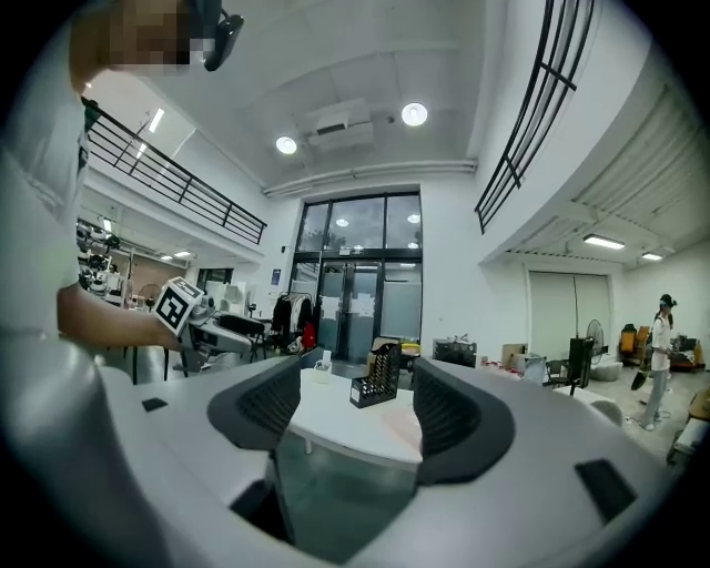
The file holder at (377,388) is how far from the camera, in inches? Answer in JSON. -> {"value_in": 30.2}
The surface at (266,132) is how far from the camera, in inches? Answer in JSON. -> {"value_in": 135.8}
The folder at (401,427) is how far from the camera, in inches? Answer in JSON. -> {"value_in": 19.3}
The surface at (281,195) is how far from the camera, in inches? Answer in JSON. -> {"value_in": 194.4}
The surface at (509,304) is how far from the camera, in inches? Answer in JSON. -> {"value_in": 107.2}
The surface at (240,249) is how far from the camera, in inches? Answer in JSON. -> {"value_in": 161.1}
